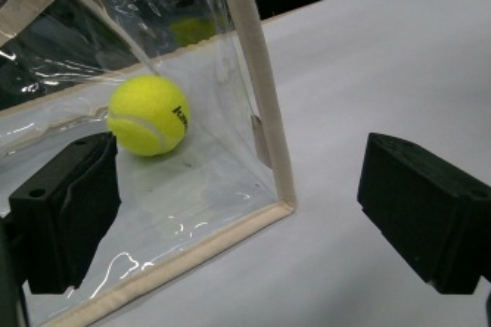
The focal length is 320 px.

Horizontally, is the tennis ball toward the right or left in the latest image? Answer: left
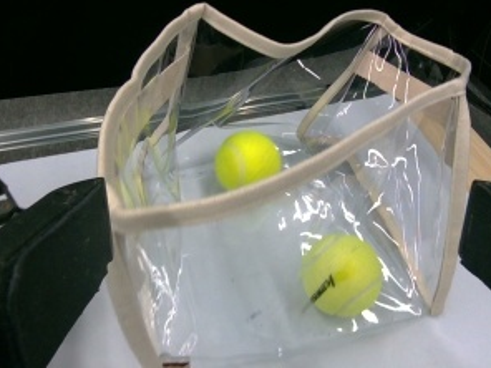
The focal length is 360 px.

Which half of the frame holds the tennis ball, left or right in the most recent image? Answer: right
